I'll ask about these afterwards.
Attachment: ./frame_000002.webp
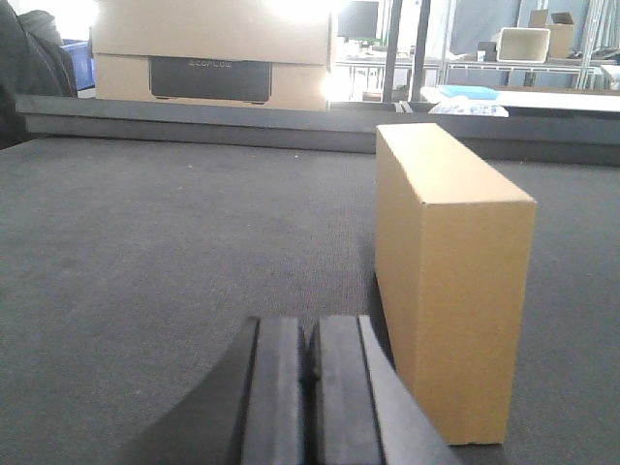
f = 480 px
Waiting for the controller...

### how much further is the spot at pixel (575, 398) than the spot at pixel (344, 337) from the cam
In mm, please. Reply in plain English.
The spot at pixel (575, 398) is 226 mm farther back.

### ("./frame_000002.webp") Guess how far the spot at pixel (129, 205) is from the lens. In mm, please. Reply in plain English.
652 mm.

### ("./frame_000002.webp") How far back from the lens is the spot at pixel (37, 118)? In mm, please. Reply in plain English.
Roughly 1000 mm.

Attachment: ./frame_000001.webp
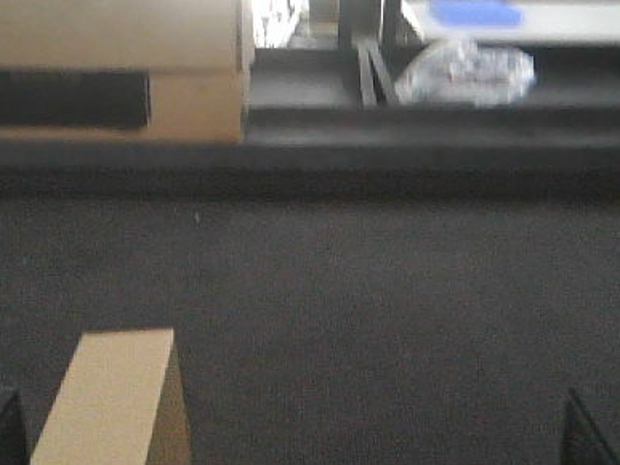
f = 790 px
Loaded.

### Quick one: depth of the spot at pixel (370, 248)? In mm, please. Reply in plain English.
Approximately 891 mm.

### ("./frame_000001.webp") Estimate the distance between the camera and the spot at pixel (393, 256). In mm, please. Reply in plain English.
Maybe 877 mm.

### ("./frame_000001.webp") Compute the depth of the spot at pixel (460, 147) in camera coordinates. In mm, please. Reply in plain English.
That's 990 mm.

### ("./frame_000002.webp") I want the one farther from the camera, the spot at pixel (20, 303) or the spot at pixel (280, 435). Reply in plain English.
I think the spot at pixel (20, 303).

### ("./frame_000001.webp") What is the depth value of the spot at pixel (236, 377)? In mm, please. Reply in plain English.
It's about 678 mm away.

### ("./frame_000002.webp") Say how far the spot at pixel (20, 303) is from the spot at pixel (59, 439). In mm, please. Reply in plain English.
About 174 mm.

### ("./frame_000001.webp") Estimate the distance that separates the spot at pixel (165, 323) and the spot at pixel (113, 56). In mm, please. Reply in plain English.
roughly 379 mm

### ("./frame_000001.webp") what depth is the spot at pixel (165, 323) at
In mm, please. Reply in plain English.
Depth: 747 mm.

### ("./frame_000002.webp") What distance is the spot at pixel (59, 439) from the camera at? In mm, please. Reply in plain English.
Depth: 286 mm.

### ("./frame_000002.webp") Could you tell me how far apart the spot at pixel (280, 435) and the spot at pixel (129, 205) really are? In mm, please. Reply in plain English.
About 622 mm apart.

